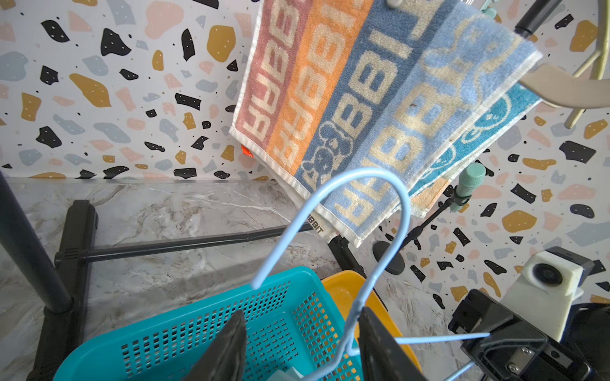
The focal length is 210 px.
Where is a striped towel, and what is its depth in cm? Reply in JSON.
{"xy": [369, 83], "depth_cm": 19.8}
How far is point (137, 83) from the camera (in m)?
0.400
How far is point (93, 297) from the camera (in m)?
0.344
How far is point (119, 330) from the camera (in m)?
0.250
